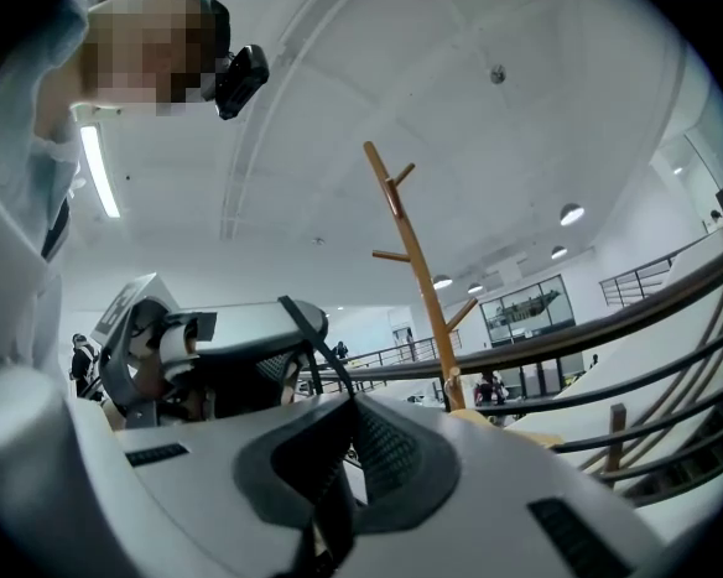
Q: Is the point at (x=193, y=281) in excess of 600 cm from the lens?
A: No
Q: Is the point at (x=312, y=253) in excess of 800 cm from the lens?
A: No
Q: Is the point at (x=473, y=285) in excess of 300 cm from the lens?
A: Yes
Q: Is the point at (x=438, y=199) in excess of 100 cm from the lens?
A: Yes
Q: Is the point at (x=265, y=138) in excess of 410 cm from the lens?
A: No
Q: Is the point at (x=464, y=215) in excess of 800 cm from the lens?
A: No
